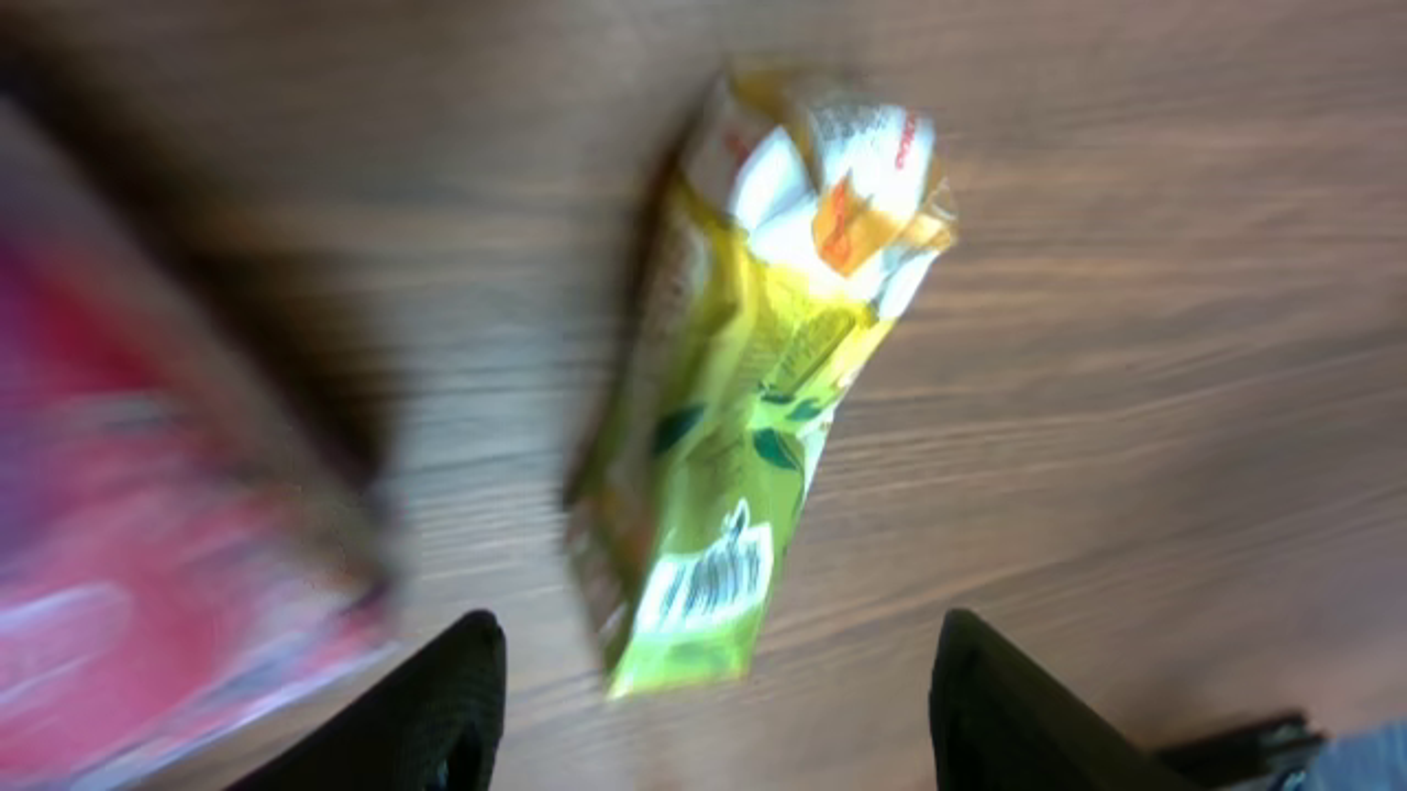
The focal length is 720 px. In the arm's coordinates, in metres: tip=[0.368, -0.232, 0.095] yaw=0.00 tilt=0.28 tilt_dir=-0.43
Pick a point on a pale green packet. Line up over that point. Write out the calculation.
Pale green packet: at (807, 229)
Going straight down, the gripper lands at: (602, 325)
Gap right in the image: about 0.032 m
Gap up in the image: about 0.038 m
Image right, in the arm's axes = (cos(yaw), sin(yaw)) = (cos(0.00), sin(0.00)) = (1.000, 0.000)
Image up, in the arm's axes = (-sin(yaw), cos(yaw)) = (0.000, 1.000)
Move = gap right * image right + gap up * image up = 0.032 * (1.000, 0.000) + 0.038 * (0.000, 1.000) = (0.032, 0.038) m
Goal = tip + move = (0.368, -0.232) + (0.032, 0.038) = (0.400, -0.194) m
Distance to move = sqrt(0.032^2 + 0.038^2) = 0.050 m
Lined up before the move (within 0.02 m)? 0.050 >= 0.02, so no
